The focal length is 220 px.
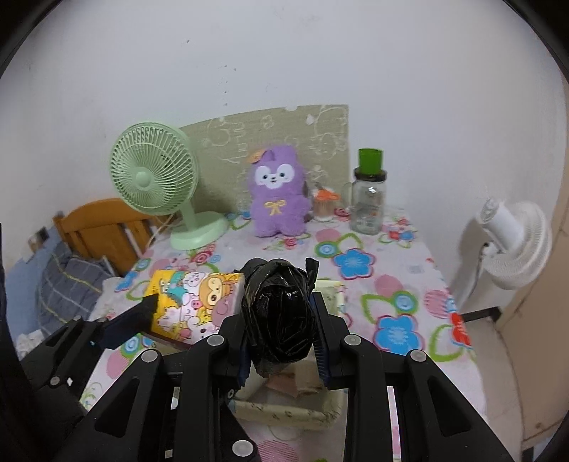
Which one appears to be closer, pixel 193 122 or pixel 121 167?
pixel 121 167

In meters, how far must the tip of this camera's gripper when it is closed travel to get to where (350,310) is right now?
0.22

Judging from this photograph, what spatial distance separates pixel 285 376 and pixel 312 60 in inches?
24.28

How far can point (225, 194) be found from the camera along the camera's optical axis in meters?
0.62

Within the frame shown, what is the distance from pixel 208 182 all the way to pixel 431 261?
0.61 meters

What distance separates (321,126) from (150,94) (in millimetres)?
508

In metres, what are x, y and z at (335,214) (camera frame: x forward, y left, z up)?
(0.565, -0.138, 0.077)

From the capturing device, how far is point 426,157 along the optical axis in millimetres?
474

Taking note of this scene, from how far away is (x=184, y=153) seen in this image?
36.5 centimetres

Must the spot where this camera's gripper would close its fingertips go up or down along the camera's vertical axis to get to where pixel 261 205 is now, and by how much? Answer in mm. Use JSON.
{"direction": "up", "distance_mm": 122}

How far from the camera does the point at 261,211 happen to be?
488mm

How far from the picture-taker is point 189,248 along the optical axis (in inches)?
20.14

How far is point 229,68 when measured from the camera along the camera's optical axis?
1.339ft

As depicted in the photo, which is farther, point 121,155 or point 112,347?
point 121,155

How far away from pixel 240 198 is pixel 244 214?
0.157ft

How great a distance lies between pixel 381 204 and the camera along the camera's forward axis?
1.415 ft

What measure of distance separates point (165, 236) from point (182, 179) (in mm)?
267

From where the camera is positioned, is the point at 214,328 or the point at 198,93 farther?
the point at 198,93

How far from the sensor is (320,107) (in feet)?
1.49

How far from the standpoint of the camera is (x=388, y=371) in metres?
0.06

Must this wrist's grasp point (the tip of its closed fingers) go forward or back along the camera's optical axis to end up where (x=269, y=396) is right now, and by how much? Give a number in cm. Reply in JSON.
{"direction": "forward", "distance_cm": 8.6}

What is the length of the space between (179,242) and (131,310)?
43.9 centimetres

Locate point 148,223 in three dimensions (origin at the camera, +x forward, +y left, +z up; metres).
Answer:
(0.706, 0.500, 0.077)

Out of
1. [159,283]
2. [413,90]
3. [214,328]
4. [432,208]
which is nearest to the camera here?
[214,328]

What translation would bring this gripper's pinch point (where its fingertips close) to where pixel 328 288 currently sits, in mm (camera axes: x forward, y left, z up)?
(115, -52, -15)

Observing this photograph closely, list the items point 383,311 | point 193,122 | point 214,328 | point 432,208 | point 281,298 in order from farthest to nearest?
point 432,208, point 193,122, point 383,311, point 214,328, point 281,298

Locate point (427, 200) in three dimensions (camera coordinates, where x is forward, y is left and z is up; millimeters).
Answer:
(543, -434, 128)
